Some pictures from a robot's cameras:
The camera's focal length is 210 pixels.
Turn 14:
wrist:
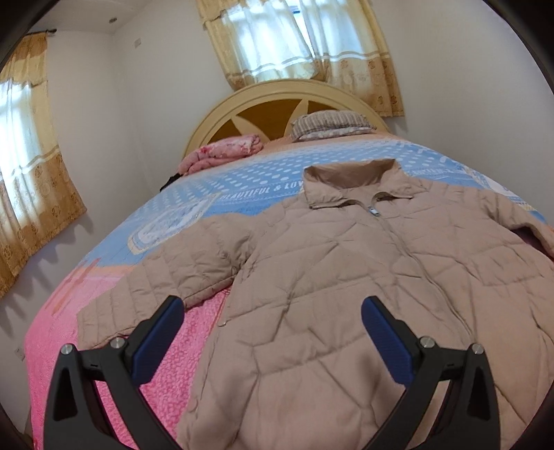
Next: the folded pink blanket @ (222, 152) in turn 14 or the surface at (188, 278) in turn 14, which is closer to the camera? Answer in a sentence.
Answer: Comparing the folded pink blanket @ (222, 152) in turn 14 with the surface at (188, 278) in turn 14, the nearer to the camera is the surface at (188, 278) in turn 14.
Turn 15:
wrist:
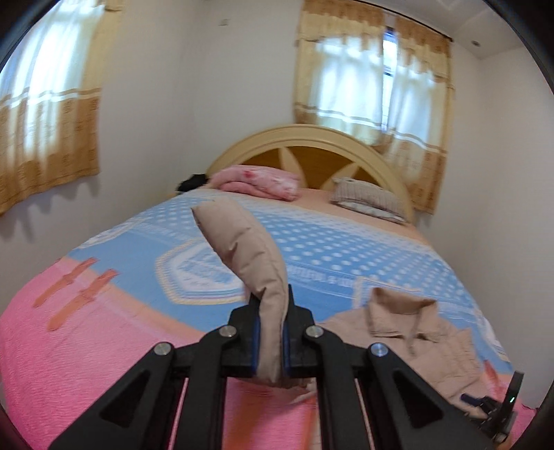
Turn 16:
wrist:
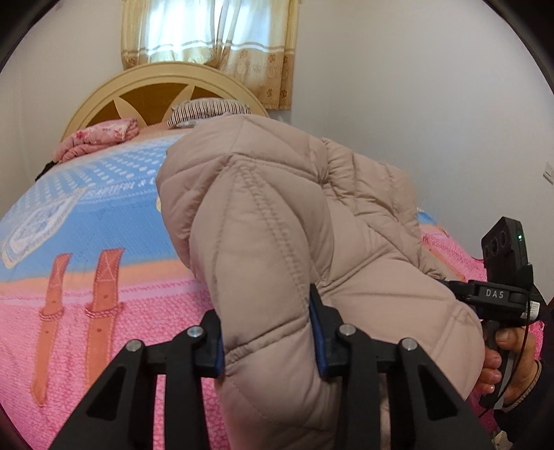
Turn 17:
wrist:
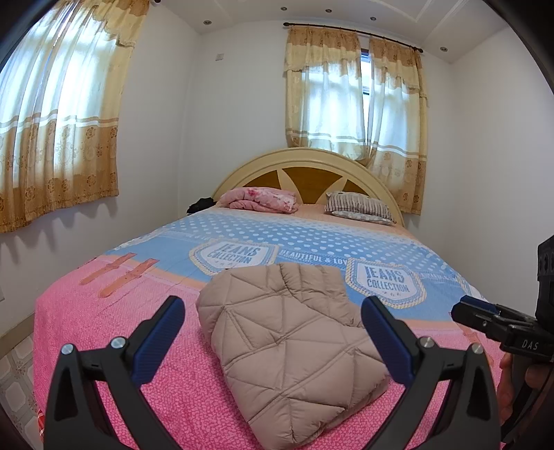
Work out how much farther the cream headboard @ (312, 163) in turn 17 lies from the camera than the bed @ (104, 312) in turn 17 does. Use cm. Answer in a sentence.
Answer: The camera's distance to the cream headboard @ (312, 163) in turn 17 is greater than its distance to the bed @ (104, 312) in turn 17 by 151.4 cm.
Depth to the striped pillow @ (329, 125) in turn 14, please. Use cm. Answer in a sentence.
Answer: The distance between the lens and the striped pillow @ (329, 125) in turn 14 is 131.5 cm.
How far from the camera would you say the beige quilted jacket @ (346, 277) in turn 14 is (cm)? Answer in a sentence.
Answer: The beige quilted jacket @ (346, 277) in turn 14 appears at a camera distance of 21.5 cm.
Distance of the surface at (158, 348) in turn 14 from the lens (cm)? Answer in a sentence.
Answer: Relative to the camera, the surface at (158, 348) in turn 14 sits at a depth of 7.6 cm.
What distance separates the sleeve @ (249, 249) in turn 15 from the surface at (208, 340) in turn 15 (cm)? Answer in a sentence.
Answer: The distance of the sleeve @ (249, 249) in turn 15 from the surface at (208, 340) in turn 15 is about 5.4 cm.
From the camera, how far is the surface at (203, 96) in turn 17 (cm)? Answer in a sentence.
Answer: The surface at (203, 96) in turn 17 is at a depth of 191.8 cm.
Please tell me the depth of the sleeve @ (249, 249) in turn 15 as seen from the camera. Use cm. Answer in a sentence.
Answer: The sleeve @ (249, 249) in turn 15 sits 11.2 cm from the camera.
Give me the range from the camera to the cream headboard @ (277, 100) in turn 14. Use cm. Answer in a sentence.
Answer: The camera is separated from the cream headboard @ (277, 100) in turn 14 by 149.9 cm.
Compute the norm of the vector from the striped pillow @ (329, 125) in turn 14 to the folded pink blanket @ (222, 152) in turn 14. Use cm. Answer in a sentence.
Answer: The straight-line distance between the striped pillow @ (329, 125) in turn 14 and the folded pink blanket @ (222, 152) in turn 14 is 77.1 cm.
